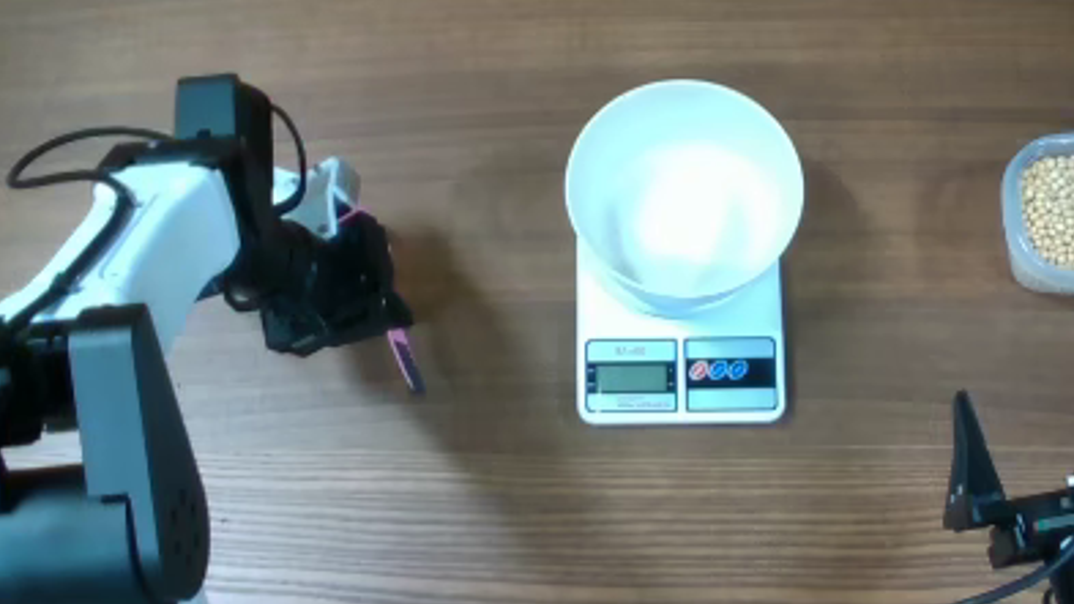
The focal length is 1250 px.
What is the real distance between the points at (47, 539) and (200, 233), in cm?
19.7
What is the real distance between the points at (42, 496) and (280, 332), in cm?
36.1
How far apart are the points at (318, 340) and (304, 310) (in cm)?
3.7
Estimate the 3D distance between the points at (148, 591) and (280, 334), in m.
0.368
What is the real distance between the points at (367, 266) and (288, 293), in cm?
5.8
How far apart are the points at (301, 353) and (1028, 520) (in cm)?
48.7
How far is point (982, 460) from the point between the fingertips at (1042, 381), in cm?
7.5
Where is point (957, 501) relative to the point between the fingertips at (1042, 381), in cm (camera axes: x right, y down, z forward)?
-5.1, 7.1, -0.3
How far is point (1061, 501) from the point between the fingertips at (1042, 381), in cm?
8.8
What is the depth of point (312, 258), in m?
0.801
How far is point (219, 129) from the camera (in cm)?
75.2
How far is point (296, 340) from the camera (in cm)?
84.4
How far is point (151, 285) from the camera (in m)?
0.560
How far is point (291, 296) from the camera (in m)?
0.799
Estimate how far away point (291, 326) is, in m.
0.847
